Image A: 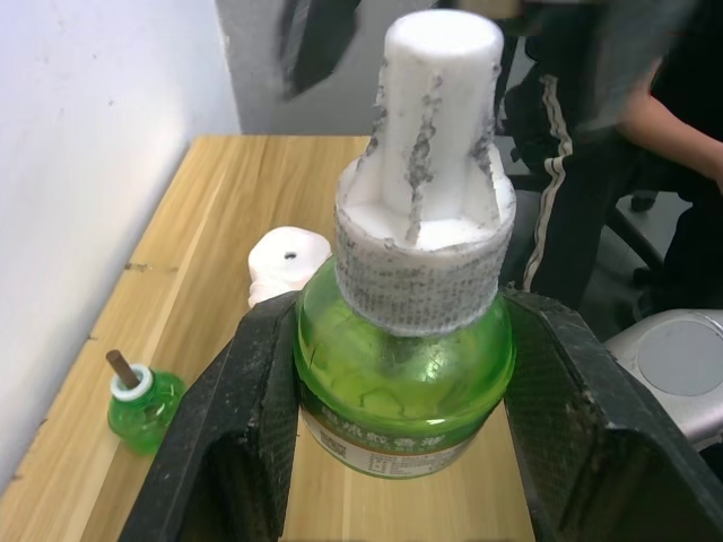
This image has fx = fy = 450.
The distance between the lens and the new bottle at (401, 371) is 69 mm.
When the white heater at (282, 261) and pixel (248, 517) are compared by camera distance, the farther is the white heater at (282, 261).
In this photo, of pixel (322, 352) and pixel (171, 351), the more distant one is pixel (171, 351).
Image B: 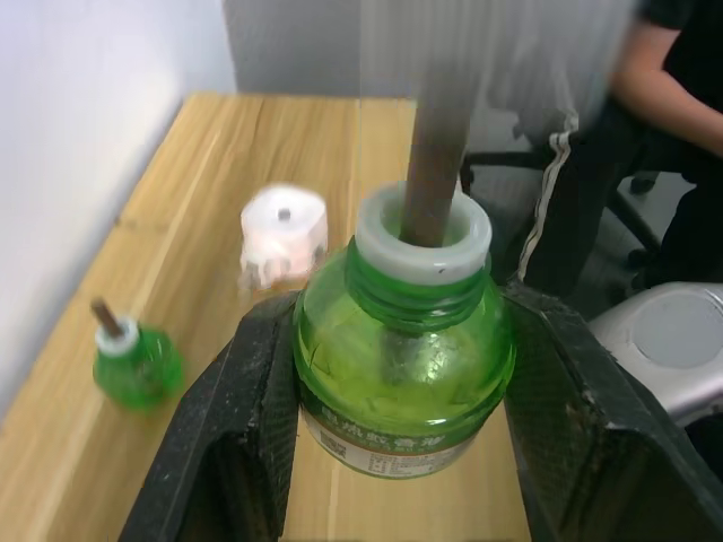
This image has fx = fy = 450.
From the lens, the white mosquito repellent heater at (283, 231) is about 309 mm away.
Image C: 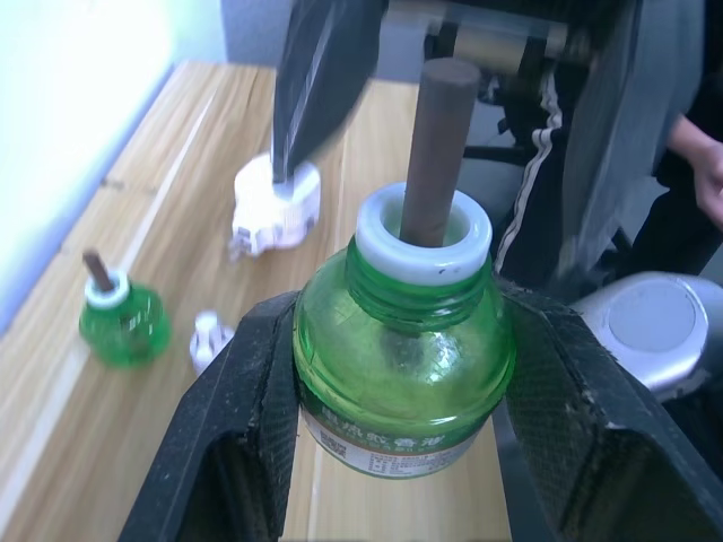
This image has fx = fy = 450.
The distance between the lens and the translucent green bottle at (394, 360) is 73 mm.
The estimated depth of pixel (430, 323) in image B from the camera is 71 mm.
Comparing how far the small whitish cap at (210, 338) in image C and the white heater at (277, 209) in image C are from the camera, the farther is the white heater.
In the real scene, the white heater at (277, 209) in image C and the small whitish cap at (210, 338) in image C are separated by 101 mm, point to point.
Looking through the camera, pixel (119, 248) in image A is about 382 mm away.
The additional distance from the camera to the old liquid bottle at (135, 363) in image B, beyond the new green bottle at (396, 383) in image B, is 176 mm.
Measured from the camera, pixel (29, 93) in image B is 286 mm away.
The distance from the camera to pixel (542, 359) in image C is 71 mm.
